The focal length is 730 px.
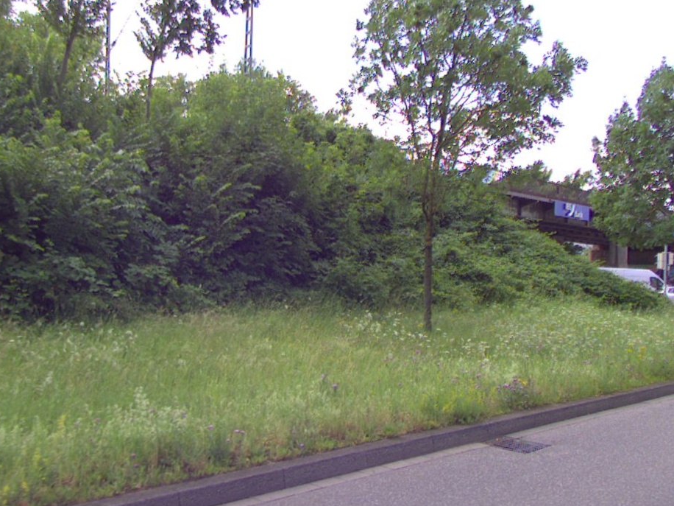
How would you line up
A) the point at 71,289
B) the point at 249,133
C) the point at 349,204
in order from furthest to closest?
the point at 349,204
the point at 249,133
the point at 71,289

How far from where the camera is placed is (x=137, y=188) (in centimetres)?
1389

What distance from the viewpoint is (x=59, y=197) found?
11.3 meters

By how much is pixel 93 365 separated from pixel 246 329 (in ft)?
11.7

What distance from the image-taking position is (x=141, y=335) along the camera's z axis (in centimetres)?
952

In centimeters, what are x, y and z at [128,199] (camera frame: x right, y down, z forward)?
(-403, -101, 1376)

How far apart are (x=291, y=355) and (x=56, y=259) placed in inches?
157

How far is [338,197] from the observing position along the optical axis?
1988 centimetres

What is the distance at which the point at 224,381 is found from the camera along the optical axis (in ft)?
25.6

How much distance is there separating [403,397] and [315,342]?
4411mm

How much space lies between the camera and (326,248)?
18.0 metres

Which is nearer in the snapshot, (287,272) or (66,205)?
(66,205)

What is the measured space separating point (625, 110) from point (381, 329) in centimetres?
1667

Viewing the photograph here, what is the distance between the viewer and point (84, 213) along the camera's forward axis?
11.2 m

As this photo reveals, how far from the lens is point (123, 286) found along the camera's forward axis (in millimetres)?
11900

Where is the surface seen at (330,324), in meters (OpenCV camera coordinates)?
(-0.14, 1.21, 12.99)

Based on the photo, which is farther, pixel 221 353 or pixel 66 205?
pixel 66 205

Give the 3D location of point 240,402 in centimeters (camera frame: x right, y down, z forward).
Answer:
(-95, 140, 704)

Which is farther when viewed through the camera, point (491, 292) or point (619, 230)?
point (619, 230)

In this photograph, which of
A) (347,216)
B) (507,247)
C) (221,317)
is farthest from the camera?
(507,247)

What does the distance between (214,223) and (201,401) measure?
6.68m

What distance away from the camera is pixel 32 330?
959 centimetres

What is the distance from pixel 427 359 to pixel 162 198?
6500 mm
